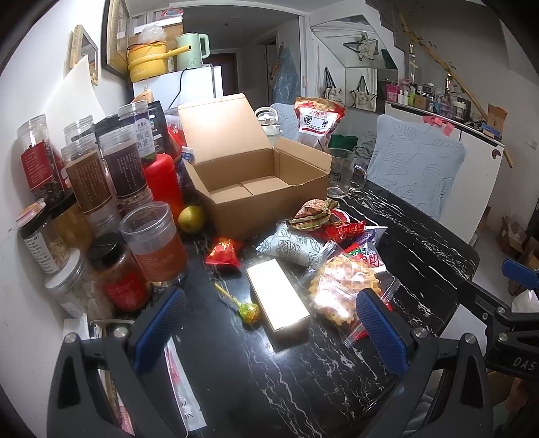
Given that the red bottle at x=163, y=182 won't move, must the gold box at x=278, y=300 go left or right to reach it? Left.
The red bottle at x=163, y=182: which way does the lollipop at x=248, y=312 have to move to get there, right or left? Left.
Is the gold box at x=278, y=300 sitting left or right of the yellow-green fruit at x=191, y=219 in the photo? Right.
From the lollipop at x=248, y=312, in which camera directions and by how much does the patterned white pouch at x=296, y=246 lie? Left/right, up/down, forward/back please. 66 millimetres to the right; 74 millimetres up; 69 millimetres forward.
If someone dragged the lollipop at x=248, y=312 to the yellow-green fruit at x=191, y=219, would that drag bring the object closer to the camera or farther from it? Farther.
